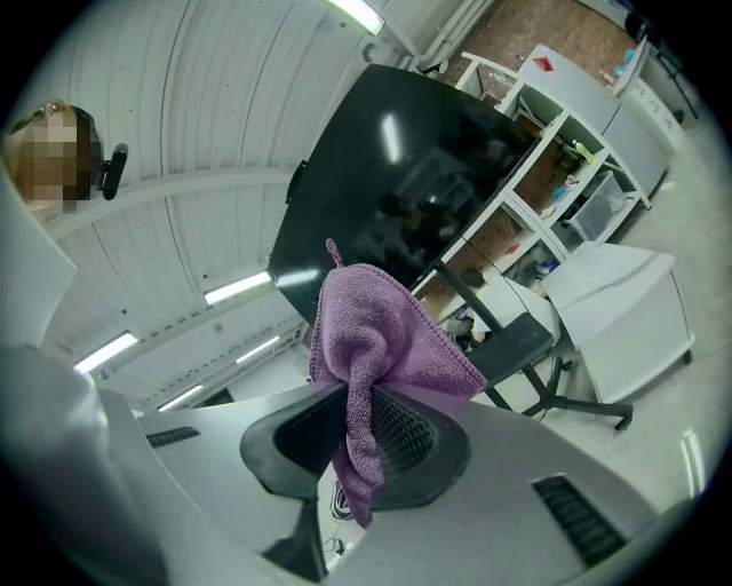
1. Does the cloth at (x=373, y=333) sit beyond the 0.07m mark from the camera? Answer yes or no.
yes
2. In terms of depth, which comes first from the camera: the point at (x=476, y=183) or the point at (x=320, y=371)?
point at (x=320, y=371)
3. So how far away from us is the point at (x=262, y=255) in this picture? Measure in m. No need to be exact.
2.3
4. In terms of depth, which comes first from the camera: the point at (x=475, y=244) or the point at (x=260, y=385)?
point at (x=475, y=244)
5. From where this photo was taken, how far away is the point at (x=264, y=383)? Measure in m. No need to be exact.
4.2
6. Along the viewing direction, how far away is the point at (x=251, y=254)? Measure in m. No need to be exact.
2.1
